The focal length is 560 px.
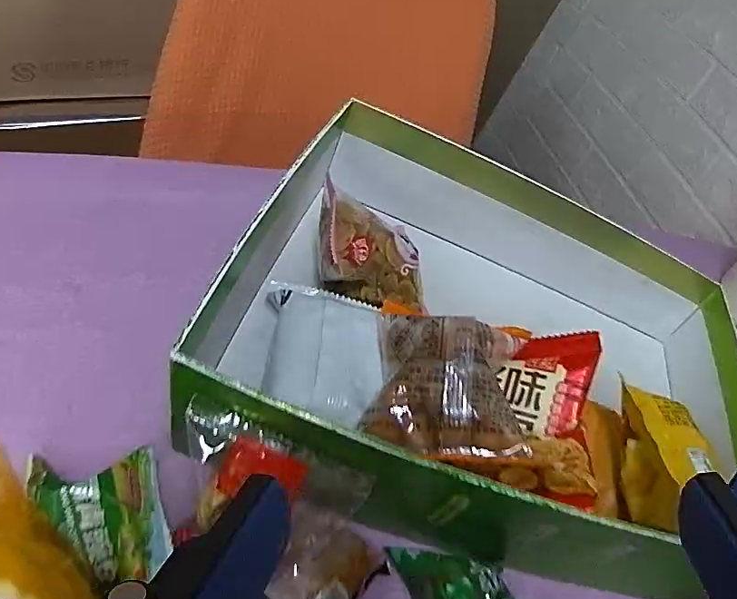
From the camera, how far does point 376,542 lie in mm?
221

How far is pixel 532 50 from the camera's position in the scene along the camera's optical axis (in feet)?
3.14

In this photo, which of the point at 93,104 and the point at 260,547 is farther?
the point at 93,104

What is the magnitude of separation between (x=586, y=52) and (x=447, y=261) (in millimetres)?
669

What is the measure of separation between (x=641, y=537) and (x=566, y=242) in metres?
0.21

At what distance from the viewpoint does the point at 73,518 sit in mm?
162

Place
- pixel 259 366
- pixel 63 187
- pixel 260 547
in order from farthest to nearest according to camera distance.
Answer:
pixel 63 187, pixel 259 366, pixel 260 547

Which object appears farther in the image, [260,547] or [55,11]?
[55,11]

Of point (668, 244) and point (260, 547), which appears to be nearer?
point (260, 547)

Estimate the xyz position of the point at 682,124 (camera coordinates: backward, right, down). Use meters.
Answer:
(-0.635, 0.406, -0.242)

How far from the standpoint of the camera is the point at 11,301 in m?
0.24

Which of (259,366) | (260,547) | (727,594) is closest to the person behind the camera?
(727,594)

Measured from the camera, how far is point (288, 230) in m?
0.31

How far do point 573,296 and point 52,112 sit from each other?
2.049ft

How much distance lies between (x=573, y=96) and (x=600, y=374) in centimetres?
67.0

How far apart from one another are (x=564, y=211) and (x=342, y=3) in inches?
14.04

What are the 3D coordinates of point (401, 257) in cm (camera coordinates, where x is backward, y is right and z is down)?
(-27.8, 1.6, -2.1)

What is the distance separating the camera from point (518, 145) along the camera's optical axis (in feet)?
3.23

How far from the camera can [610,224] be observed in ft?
1.07

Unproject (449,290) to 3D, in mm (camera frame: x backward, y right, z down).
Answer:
(-341, 50, -5)

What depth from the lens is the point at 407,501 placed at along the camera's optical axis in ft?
0.65

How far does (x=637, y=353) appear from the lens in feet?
1.18

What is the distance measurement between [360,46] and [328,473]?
0.50 meters
